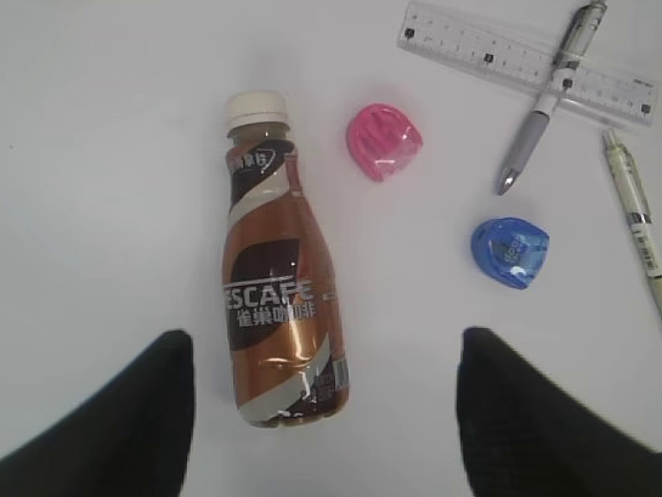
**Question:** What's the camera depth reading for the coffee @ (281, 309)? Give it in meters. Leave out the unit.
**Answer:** 0.281

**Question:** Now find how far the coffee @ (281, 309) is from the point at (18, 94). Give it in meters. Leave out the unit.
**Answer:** 0.185

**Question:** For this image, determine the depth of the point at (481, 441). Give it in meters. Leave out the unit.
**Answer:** 0.108

